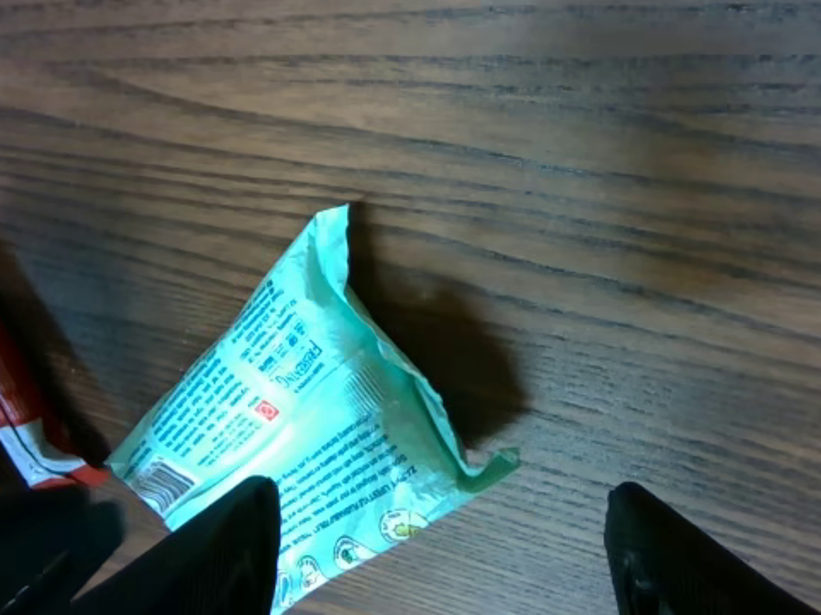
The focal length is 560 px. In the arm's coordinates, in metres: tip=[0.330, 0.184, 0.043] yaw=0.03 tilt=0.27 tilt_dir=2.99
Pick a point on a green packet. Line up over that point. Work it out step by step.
Green packet: pixel (303, 407)
Spot straight below the gripper: (503, 371)
Error right in the image ≈ -0.046 m
Error up in the image ≈ -0.007 m
Image right, in the arm's axes = (cos(yaw), sin(yaw)) = (cos(0.03), sin(0.03)) = (1.000, 0.030)
Image up, in the arm's axes = (-sin(yaw), cos(yaw)) = (-0.030, 1.000)
Move = error right · image right + error up · image up = -0.046 · (1.000, 0.030) + (-0.007) · (-0.030, 1.000) = (-0.046, -0.008) m
Goal = tip + move = (0.330, 0.184) + (-0.046, -0.008) = (0.284, 0.176) m
Distance to move = √((-0.046)² + (-0.008)²) = 0.047 m
Lined up already (within 0.02 m)? 0.047 ≥ 0.02, so no
